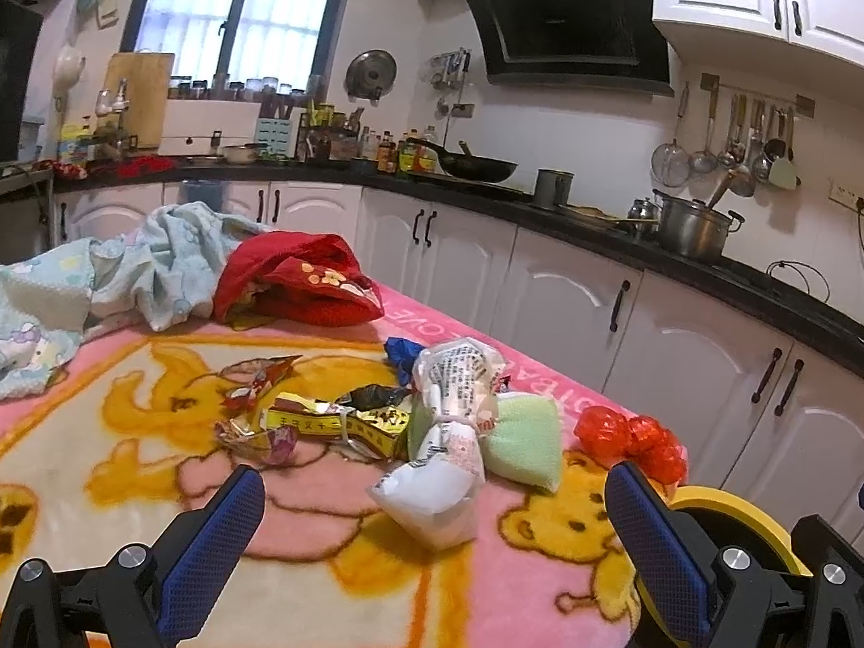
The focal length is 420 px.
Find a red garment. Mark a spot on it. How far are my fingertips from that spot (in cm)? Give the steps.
Where the fingertips would meet: at (428, 467), depth ≈ 13.1 cm
Red garment: at (302, 284), depth ≈ 49.4 cm
Ahead = object depth − fingertip depth = 49.4 − 13.1 = 36.3 cm
Right of the fingertips ≈ -15.7 cm
Down from the fingertips ≈ -12.7 cm
Straight-line distance = √(ahead² + right² + down²) = √(36.3² + (-15.7)² + (-12.7)²) = 41.5 cm
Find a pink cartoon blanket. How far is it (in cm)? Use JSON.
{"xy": [362, 604], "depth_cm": 21.1}
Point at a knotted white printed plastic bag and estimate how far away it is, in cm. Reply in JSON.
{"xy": [443, 449], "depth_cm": 26.1}
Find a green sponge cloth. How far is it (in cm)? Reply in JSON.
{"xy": [527, 439], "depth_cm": 33.6}
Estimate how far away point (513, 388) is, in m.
0.500
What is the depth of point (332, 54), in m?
1.725
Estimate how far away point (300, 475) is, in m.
0.301
